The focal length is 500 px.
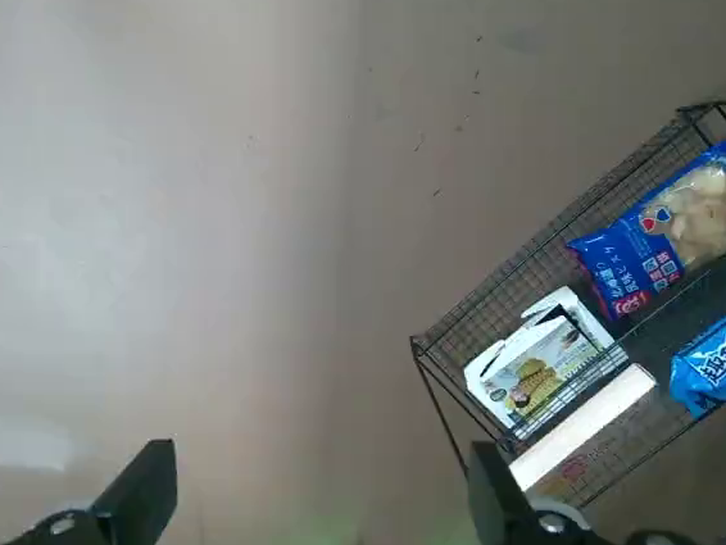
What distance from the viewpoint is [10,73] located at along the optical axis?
0.566 metres

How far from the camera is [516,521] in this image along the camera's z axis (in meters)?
0.101

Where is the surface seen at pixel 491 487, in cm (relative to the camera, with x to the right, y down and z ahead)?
(2.9, 4.9, 11.2)

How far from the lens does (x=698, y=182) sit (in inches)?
20.52

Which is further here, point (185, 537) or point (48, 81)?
point (185, 537)

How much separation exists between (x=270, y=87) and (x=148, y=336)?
343 millimetres

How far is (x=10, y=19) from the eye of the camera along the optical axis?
553 mm

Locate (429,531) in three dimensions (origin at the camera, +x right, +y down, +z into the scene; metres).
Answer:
(0.088, 0.346, 0.661)

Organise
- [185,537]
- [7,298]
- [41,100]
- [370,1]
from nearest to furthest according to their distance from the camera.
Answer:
[370,1] → [41,100] → [7,298] → [185,537]

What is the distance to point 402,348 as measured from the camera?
613 mm

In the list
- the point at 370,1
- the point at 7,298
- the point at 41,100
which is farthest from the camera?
the point at 7,298

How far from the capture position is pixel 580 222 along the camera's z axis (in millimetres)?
573

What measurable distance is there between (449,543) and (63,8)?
810 mm

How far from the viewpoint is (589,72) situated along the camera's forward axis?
54.3cm

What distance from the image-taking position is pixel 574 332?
536 millimetres

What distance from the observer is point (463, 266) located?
1.936 ft

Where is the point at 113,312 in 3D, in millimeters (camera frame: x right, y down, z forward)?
(-316, 50, 620)

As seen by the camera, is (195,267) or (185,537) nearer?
(195,267)

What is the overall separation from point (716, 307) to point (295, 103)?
0.534 m

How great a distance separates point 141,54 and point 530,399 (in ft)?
1.936

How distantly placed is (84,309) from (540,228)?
1.870 feet

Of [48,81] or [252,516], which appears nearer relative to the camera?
[48,81]

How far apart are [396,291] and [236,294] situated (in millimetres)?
196
